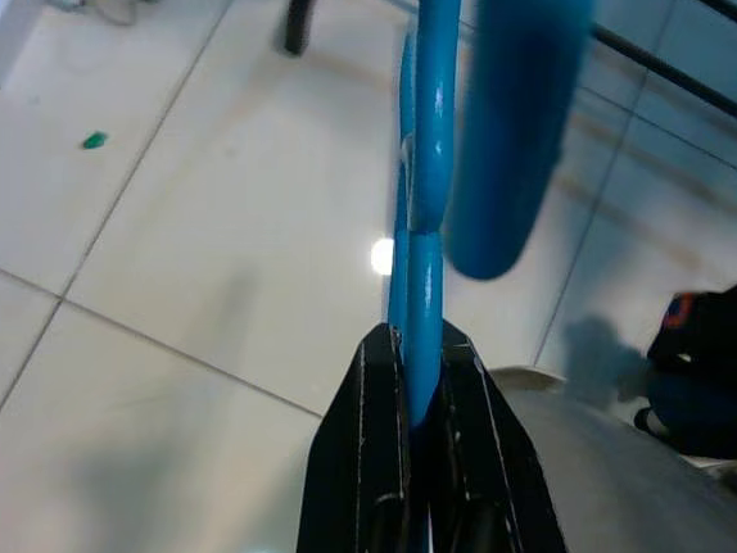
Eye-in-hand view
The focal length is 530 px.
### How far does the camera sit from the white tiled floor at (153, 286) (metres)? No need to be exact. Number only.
0.62

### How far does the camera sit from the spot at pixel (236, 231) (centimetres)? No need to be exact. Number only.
64

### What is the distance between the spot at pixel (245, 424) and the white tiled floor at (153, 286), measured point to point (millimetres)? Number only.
198

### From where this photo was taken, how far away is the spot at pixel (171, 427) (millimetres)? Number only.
612

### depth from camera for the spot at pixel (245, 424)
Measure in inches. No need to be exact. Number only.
25

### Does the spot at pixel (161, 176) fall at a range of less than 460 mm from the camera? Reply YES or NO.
NO.

